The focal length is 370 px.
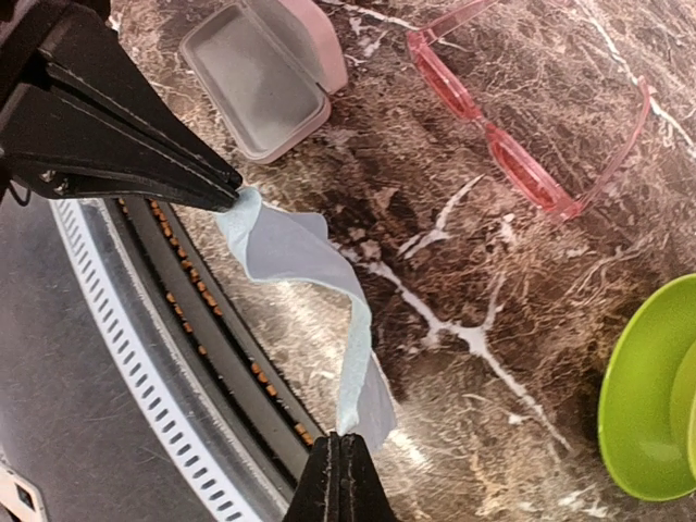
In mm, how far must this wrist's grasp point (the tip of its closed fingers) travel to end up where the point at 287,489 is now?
175

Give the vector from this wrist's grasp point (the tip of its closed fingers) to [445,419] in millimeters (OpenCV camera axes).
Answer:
(65, 44, 114)

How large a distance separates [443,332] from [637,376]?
0.13 m

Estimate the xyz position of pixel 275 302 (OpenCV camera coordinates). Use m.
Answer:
(-0.041, 0.027, 0.243)

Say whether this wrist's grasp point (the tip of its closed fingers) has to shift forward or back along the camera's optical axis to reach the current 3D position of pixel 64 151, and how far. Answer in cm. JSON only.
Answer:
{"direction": "back", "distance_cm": 2.1}

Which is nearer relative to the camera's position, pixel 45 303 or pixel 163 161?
pixel 163 161

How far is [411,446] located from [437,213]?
14.6cm

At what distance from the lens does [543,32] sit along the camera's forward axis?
211 millimetres

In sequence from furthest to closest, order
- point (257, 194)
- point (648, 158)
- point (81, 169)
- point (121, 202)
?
point (121, 202), point (648, 158), point (257, 194), point (81, 169)

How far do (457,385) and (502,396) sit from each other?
0.098 ft

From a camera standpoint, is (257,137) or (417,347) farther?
(257,137)

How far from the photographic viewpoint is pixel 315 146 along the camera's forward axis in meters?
0.25

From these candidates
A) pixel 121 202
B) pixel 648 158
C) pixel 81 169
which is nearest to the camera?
pixel 81 169

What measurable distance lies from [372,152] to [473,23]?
132 millimetres

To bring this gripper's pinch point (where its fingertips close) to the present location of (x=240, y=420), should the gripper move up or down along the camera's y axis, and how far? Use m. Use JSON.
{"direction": "down", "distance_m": 0.060}

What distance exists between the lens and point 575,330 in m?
0.19

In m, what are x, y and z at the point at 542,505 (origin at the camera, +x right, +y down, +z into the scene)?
(0.134, 0.160, 0.184)

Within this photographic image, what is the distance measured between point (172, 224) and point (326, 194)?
0.417 ft

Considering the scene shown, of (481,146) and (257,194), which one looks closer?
(257,194)

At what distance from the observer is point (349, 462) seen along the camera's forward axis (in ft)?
0.25

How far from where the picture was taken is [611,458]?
0.530 ft

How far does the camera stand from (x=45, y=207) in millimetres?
321

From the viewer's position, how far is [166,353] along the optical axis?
0.26 metres

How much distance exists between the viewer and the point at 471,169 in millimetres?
218

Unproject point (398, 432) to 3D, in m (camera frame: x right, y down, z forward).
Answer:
(0.038, 0.106, 0.214)

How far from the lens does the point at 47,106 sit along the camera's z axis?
67 millimetres

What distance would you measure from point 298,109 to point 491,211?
149 mm
